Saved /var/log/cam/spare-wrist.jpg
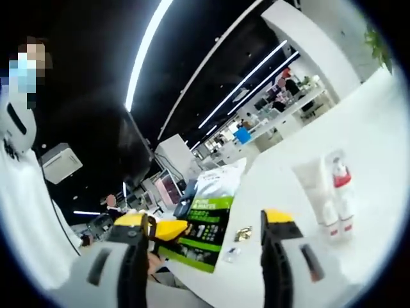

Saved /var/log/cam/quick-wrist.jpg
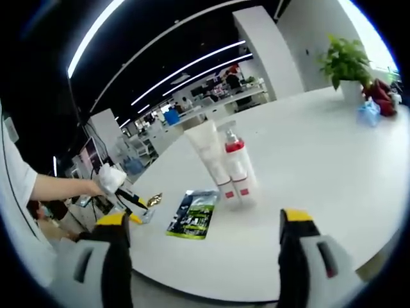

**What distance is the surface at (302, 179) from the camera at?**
0.2 m

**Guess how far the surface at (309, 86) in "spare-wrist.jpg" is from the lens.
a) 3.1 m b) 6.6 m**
a

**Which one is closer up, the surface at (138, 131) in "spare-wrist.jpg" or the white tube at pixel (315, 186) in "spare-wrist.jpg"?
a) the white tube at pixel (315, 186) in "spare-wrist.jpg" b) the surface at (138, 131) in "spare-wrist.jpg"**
a

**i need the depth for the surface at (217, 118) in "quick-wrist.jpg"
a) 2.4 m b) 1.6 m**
a

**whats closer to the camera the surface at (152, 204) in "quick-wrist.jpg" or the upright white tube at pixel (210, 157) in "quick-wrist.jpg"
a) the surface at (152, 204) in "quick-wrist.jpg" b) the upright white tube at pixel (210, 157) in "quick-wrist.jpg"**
b

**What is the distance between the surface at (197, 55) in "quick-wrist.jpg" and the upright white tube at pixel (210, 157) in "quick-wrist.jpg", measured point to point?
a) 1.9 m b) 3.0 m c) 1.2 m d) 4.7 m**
d

